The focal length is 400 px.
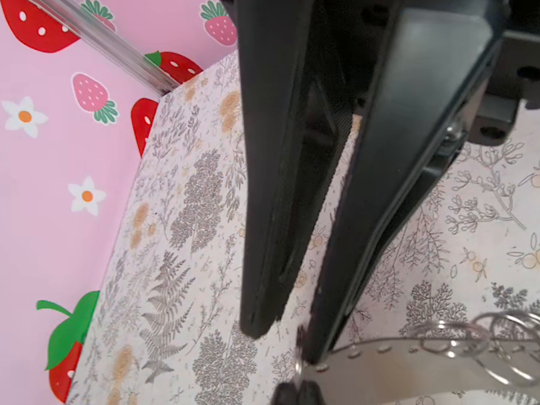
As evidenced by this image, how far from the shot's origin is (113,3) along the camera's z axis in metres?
0.722

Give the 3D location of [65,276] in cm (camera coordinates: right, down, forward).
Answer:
(-31.4, 10.4, 65.8)

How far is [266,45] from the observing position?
90 millimetres

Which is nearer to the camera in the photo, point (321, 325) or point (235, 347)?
point (321, 325)

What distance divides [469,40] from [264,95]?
1.74 inches

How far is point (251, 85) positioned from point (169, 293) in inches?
18.62

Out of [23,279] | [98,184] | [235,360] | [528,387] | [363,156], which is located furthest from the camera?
[98,184]

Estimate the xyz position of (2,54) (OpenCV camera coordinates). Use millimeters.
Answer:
(-421, -222, 656)

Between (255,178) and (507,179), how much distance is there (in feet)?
0.897

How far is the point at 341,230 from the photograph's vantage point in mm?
87

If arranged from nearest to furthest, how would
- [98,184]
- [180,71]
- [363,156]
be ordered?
[363,156], [98,184], [180,71]

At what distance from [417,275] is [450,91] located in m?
0.265

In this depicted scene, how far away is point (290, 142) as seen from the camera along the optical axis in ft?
0.296

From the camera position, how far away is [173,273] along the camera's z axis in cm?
54.1

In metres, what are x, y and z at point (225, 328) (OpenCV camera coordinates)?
(-0.045, 0.122, 0.436)

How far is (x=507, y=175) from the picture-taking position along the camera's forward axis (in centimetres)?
29.5

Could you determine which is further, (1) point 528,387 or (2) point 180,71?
(2) point 180,71

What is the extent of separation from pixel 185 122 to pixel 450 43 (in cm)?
65.8

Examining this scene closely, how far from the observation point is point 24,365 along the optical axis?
59.5cm

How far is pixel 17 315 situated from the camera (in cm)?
60.1

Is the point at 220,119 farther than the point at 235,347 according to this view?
Yes

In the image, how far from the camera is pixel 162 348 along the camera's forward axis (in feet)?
1.617

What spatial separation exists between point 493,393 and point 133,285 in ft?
1.567
